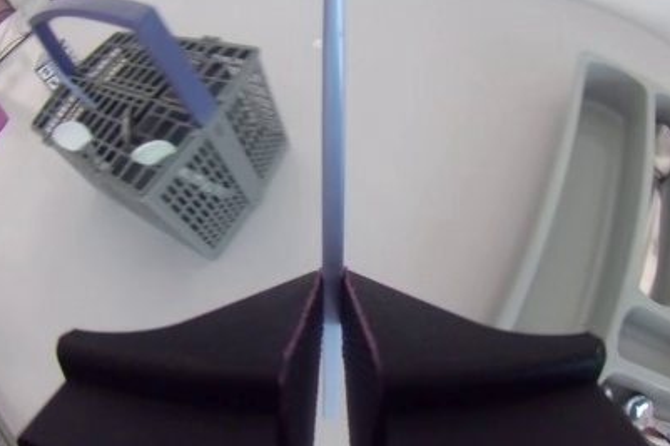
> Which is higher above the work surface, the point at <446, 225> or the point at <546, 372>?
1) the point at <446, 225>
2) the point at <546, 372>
2
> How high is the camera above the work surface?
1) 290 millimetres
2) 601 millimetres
1
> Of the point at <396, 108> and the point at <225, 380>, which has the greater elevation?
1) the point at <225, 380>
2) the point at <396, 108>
1
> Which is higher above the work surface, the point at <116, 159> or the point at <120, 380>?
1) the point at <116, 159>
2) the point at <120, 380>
2
